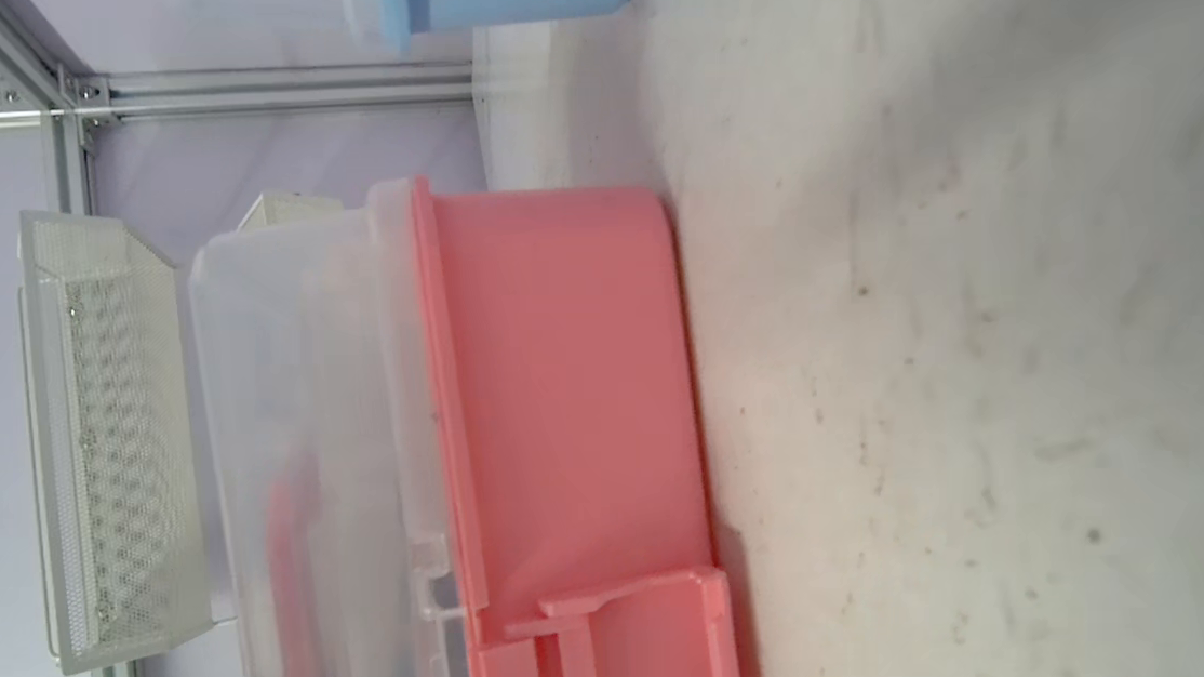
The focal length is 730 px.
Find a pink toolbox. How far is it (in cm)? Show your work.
Pixel: (487, 638)
Opposite edges: (248, 674), (727, 603)
Size in pixels = √((727 − 248)² + (674 − 603)²) = 484 px
True size ≈ 12.5 cm
Depth = focal length × true size ÷ size in pixels = 730 × 12.5 ÷ 484 = 18.9 cm
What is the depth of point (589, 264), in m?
0.20
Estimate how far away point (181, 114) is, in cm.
73.0
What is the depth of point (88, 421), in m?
0.60
